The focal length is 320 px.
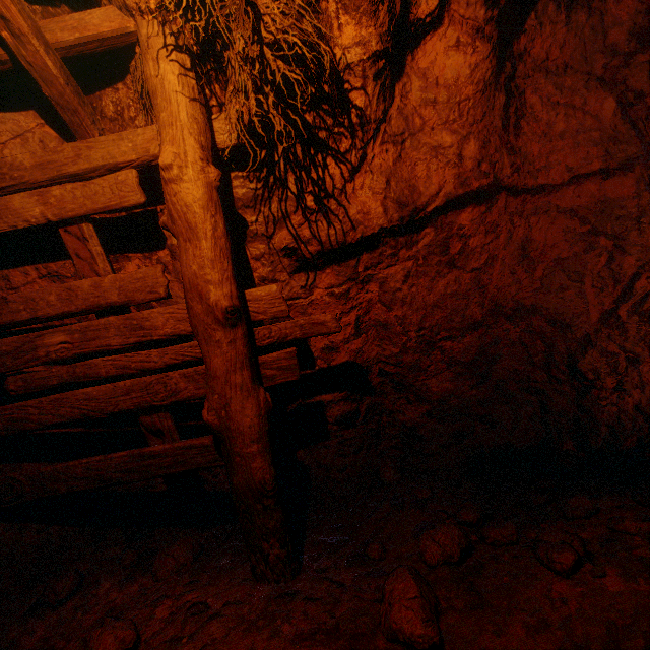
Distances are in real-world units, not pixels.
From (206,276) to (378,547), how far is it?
2292 mm

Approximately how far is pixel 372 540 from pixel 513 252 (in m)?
2.73

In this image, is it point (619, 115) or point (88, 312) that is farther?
point (619, 115)

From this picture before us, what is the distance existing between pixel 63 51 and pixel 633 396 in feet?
17.4

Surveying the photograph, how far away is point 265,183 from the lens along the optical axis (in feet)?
8.82

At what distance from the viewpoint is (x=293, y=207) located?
2744mm

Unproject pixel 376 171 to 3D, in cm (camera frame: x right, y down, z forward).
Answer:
(41, -122, 259)

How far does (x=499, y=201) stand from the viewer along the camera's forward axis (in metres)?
2.80

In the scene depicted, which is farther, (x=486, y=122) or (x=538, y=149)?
(x=538, y=149)

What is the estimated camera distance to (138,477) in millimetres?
2471

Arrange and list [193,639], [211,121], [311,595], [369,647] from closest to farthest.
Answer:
[369,647], [193,639], [311,595], [211,121]

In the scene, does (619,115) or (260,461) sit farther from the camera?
(619,115)

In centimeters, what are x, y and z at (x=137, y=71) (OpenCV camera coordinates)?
(-136, -184, 235)

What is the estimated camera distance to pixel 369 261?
2.80 m

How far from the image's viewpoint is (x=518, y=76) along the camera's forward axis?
2.67 m

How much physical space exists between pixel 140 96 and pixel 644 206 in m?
4.30

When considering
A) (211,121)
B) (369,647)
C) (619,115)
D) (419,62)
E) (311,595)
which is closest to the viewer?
(369,647)

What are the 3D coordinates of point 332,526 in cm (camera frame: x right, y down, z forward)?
(7, 176, 284)

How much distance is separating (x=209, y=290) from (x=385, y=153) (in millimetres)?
1749

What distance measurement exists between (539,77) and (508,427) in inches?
123

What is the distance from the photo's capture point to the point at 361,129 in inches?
96.4

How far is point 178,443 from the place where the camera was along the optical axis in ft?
8.07

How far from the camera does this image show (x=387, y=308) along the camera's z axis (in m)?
2.93
